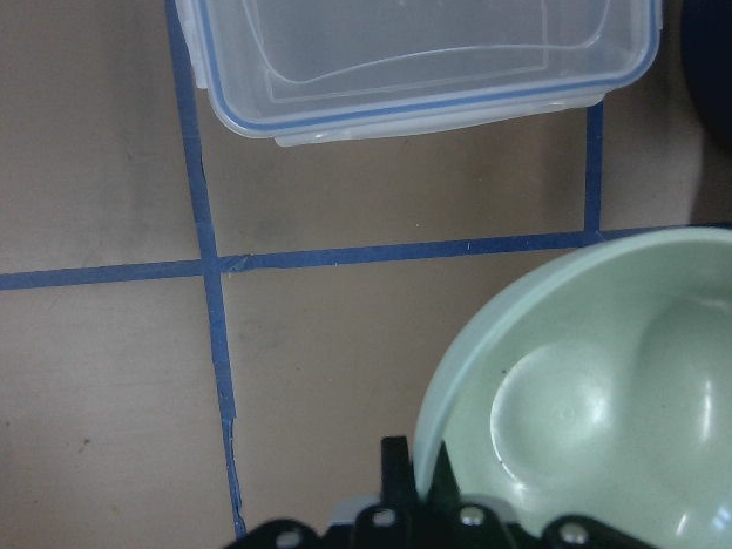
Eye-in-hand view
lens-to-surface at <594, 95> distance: 9.8 in.
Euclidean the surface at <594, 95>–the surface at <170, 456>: 12.9 in.
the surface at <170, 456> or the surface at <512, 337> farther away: The surface at <170, 456>.
